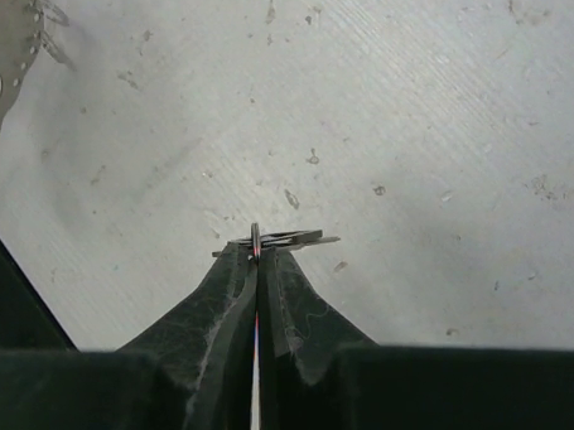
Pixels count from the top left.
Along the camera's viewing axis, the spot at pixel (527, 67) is 25.6 cm out.
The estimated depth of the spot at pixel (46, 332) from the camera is 32.4 cm.
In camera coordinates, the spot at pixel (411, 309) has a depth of 27.6 cm.
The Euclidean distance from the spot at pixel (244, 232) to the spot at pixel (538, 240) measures 14.4 cm.
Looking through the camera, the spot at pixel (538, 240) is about 26.1 cm away.
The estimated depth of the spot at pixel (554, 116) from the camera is 25.5 cm.
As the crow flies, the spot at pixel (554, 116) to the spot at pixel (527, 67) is 2.6 cm.
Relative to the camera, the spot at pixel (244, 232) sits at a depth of 29.3 cm.
